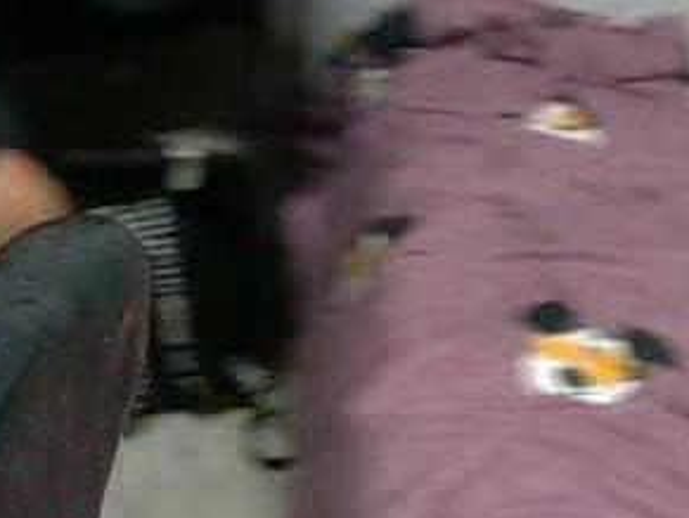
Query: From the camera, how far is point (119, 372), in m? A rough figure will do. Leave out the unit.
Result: 0.10
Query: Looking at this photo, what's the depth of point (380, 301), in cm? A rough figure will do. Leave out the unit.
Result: 83
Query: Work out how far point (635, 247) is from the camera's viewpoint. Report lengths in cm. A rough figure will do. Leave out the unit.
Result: 88
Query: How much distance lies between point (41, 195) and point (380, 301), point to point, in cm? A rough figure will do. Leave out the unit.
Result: 29
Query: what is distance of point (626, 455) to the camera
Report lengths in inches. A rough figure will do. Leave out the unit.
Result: 26
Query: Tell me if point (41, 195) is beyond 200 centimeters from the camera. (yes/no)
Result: No.
